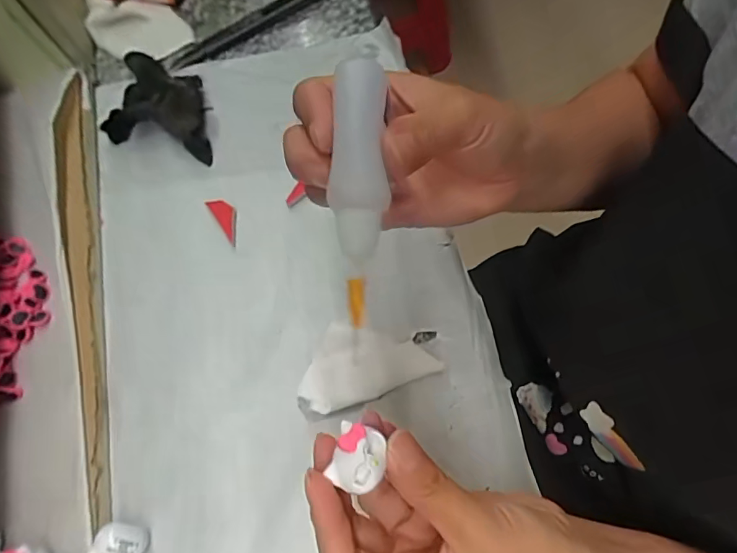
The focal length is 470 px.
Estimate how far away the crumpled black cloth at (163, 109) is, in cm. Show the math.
Edge pixels: (100, 127), (213, 154)
Physical size ≈ 8.4 cm
Apparent size = √((213 - 100)² + (154 - 127)²) = 116 px
Distance = focal length · physical size / apparent size = 470 · 8.4 / 116 = 34.0 cm
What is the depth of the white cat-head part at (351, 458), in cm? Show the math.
Edge pixels: (371, 426), (347, 493)
Physical size ≈ 2.7 cm
Apparent size = √((371 - 347)² + (493 - 426)²) = 71 px
Distance = focal length · physical size / apparent size = 470 · 2.7 / 71 = 17.9 cm
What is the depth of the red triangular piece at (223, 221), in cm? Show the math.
Edge pixels: (206, 201), (234, 246)
Physical size ≈ 3.7 cm
Apparent size = √((234 - 206)² + (246 - 201)²) = 53 px
Distance = focal length · physical size / apparent size = 470 · 3.7 / 53 = 32.8 cm
